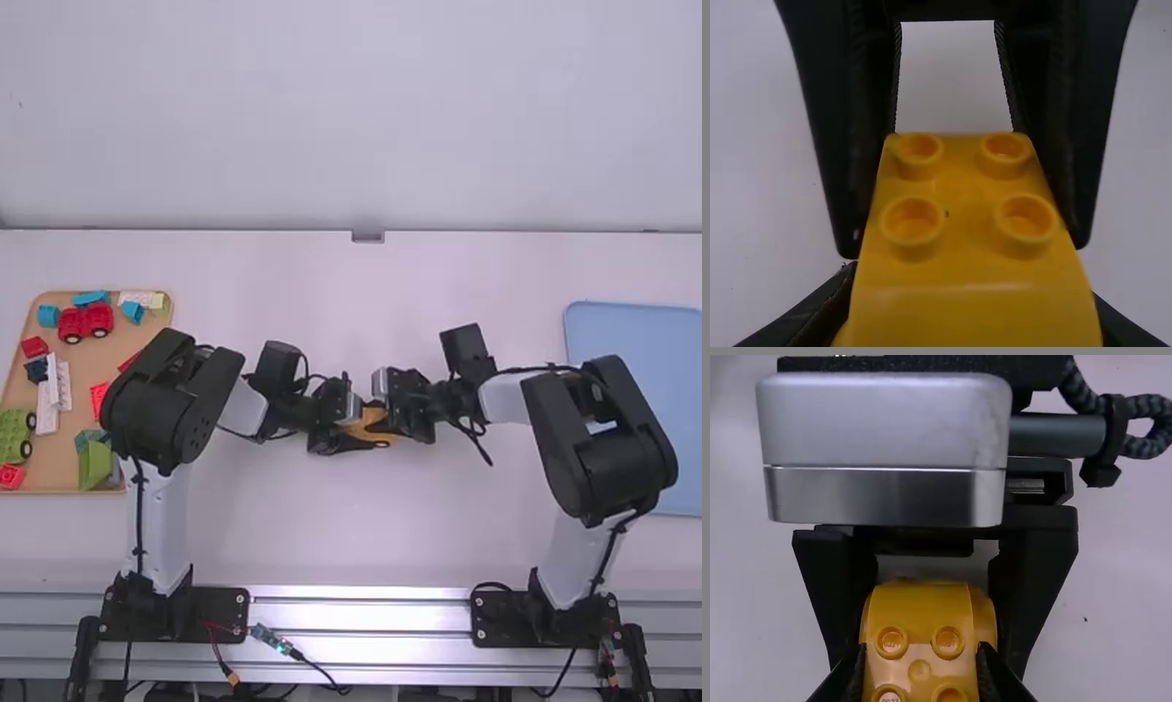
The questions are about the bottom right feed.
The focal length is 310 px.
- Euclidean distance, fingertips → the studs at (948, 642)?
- Approx. 0.4 in.
